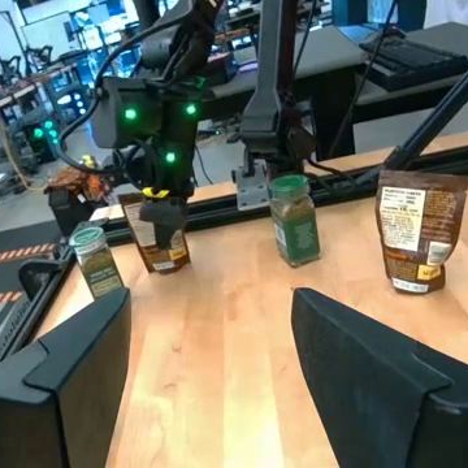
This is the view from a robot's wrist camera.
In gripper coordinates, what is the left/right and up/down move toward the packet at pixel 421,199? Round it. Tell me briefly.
The gripper should go 23 cm right and 5 cm down.
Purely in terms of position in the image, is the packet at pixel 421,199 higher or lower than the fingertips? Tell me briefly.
In the image, the packet at pixel 421,199 appears higher than the fingertips.
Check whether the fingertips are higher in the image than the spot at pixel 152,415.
Yes.
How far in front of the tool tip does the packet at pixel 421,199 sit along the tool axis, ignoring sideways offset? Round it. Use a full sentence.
Counting only the direction the gripper points, the packet at pixel 421,199 is ahead of the jaw tips by 30 cm.
